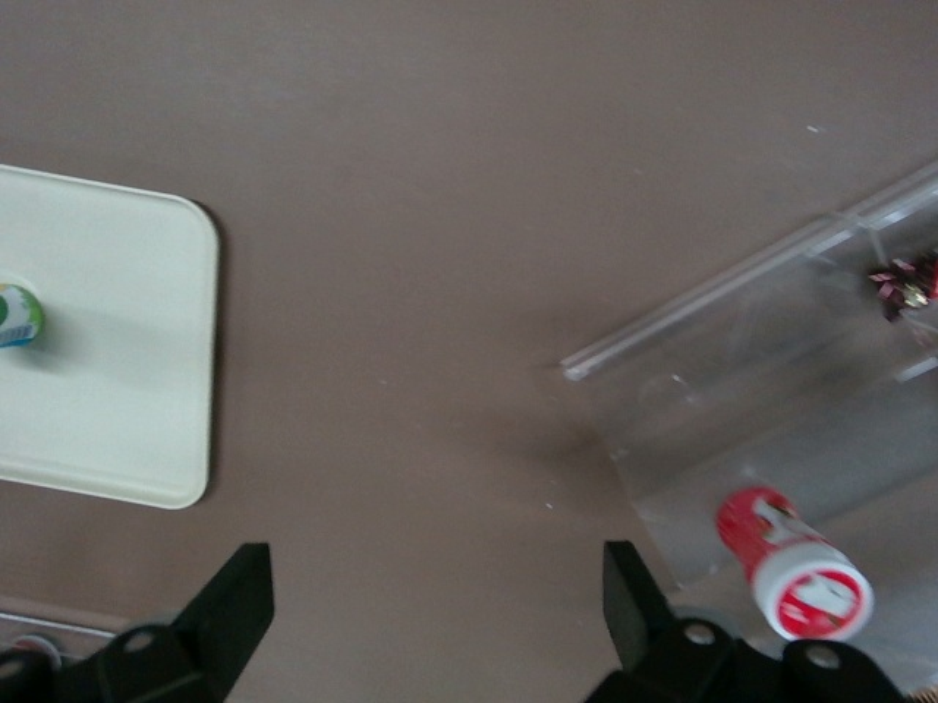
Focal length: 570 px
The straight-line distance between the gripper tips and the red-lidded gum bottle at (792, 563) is 0.235 m.
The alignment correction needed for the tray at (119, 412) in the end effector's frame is 0.294 m left and 0.038 m down.
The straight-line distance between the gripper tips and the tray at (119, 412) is 0.433 m.
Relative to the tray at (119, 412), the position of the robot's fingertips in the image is lower.
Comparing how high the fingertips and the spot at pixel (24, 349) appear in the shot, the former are lower.
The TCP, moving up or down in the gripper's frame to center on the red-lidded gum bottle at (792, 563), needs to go 0.077 m down.
